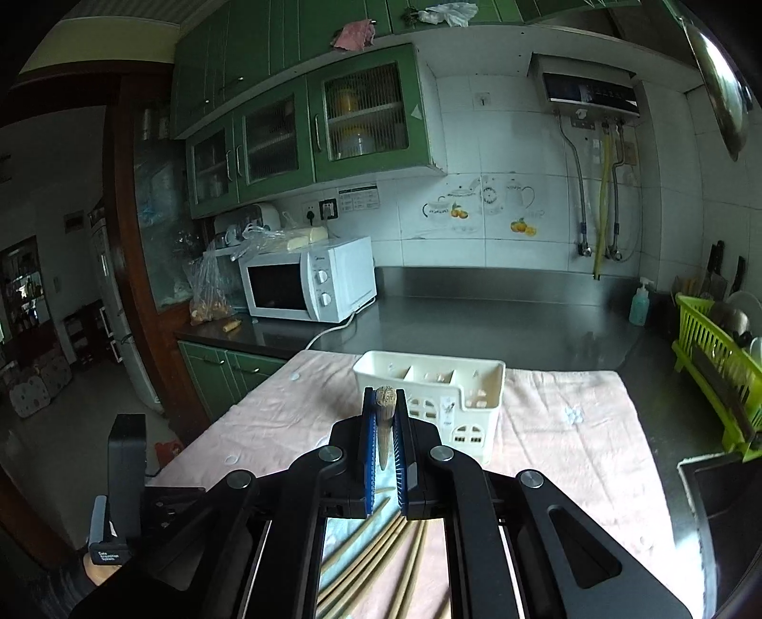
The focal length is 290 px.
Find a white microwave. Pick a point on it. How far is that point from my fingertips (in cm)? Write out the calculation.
Where the fingertips would meet: at (382, 404), depth: about 12.9 cm
White microwave: at (321, 282), depth: about 89.8 cm
Forward = object depth - fingertip depth = 89.8 - 12.9 = 76.9 cm
Right of the fingertips: about -18.2 cm
Down from the fingertips: about -16.6 cm
Total distance = sqrt(forward^2 + right^2 + down^2) = sqrt(76.9^2 + (-18.2)^2 + (-16.6)^2) = 80.7 cm
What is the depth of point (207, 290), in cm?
112.0
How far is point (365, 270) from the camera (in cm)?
106.3
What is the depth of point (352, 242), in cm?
96.9
